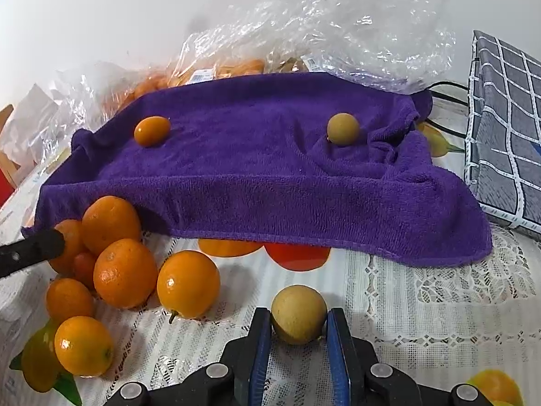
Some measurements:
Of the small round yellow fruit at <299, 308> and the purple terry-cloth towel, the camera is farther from the purple terry-cloth towel.
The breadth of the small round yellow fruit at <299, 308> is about 0.9 inches.
